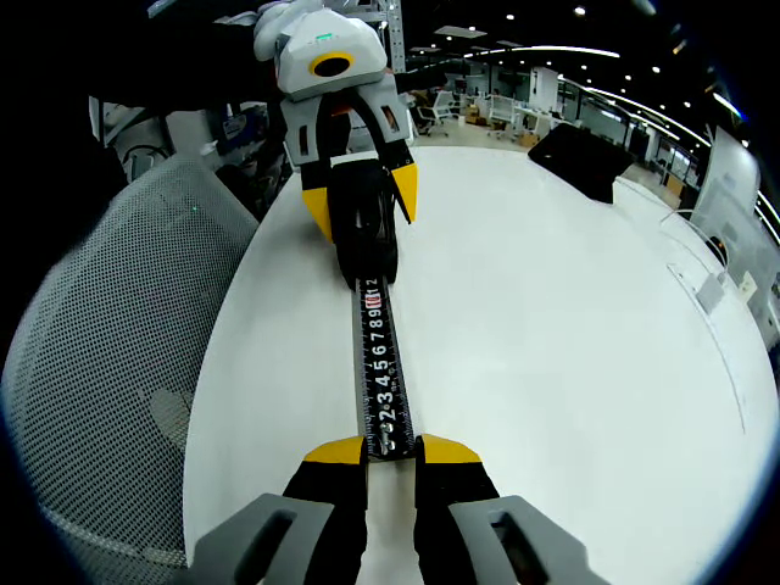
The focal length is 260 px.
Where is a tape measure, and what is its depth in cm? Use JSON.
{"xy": [385, 405], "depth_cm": 12.8}
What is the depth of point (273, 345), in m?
0.17
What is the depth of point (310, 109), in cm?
15.3
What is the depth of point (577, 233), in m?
0.25
